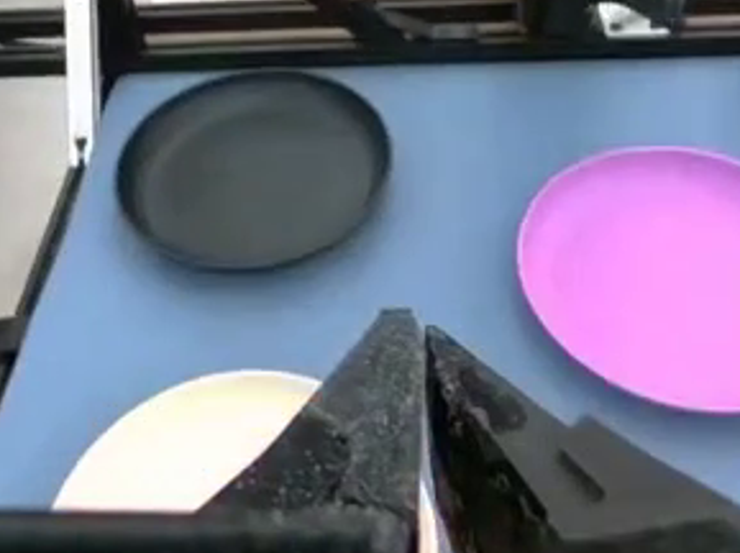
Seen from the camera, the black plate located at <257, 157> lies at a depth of 60.5cm.
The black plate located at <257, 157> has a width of 18.8cm.
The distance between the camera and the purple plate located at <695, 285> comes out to 49.4cm.
